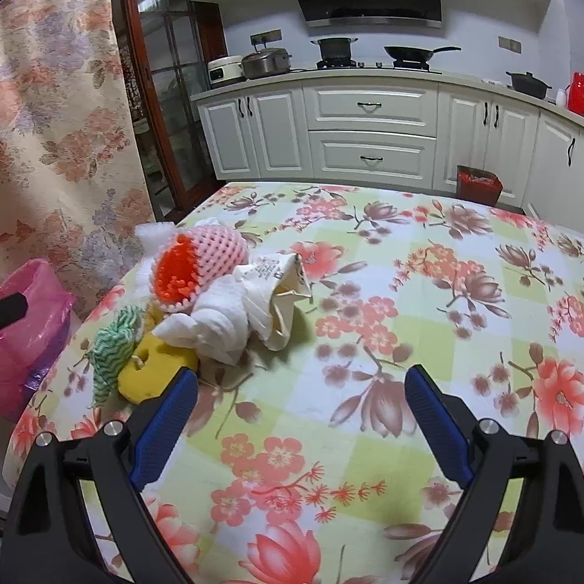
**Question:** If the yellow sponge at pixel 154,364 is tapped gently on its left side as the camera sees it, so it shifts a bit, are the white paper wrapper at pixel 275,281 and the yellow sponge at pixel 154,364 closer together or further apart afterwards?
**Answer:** Closer together

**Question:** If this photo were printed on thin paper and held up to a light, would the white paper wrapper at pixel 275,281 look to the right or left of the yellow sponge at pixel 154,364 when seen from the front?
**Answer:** Right

